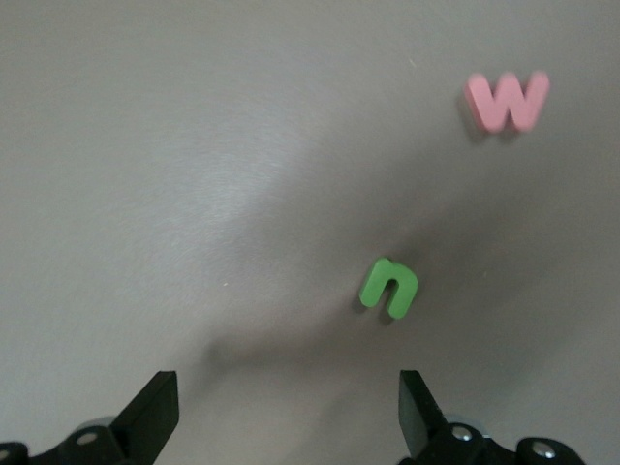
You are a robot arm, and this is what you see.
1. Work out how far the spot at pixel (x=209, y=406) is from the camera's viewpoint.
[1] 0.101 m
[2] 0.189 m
2
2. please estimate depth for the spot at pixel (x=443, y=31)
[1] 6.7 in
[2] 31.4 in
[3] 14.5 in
1
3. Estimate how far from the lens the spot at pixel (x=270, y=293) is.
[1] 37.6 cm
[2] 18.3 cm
2
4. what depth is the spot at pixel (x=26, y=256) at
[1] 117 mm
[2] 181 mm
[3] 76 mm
2
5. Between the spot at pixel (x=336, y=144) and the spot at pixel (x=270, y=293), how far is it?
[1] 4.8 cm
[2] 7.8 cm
2
